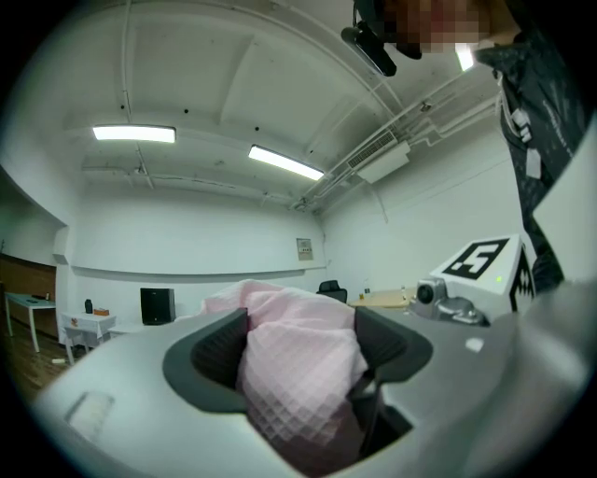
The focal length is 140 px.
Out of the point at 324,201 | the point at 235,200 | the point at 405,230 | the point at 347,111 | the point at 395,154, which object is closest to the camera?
the point at 347,111

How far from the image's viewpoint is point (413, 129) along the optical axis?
4.910 feet

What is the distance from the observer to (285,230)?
3263 millimetres

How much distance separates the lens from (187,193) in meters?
2.188

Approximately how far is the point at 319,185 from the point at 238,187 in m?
1.793

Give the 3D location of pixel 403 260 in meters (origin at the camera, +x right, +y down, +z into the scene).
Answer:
(1.804, 0.407, 2.201)

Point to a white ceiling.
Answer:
(234, 75)

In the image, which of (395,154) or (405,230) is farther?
(405,230)

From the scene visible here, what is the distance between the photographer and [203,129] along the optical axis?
1364 millimetres

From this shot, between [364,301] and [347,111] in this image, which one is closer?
[347,111]

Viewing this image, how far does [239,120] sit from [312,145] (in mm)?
1209

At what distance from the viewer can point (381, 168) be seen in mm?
2138

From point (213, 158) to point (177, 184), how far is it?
884mm

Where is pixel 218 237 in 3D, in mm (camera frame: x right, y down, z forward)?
(-1566, -14, 2378)

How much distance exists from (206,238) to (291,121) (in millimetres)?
2407

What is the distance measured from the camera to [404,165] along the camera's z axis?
2.215 metres

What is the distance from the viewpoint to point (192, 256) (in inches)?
80.14

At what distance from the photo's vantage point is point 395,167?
6.937 ft
